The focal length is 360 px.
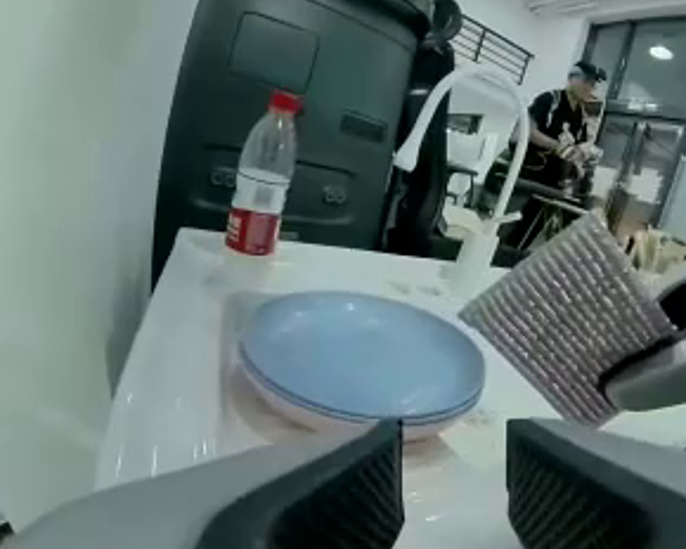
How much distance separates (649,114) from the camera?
4.30m

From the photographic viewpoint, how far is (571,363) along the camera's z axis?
0.16 m

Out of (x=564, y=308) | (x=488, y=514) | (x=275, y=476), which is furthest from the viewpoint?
(x=488, y=514)

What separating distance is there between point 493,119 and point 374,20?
7.51 meters

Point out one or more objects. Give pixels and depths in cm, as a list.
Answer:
- plate (363, 353): 40.4 cm
- scrubber (566, 318): 15.6 cm

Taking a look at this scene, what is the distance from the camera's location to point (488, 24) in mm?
5850

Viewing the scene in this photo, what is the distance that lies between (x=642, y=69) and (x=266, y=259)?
766.4cm

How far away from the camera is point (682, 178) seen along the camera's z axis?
3.77 metres

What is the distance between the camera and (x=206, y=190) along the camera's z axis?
705 mm

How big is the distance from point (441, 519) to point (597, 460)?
7.32 inches

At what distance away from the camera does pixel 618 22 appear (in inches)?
185.70

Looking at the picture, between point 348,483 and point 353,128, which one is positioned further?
point 353,128

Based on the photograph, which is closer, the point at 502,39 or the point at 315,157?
the point at 315,157

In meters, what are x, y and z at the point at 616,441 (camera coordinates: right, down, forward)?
(0.070, 0.048, 0.073)

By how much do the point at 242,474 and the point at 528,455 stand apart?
3.04 inches

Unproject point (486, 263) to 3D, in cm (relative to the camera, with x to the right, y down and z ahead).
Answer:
(24.0, -1.7, 56.9)

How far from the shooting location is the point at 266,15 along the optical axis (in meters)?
0.60

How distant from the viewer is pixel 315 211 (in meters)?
0.81
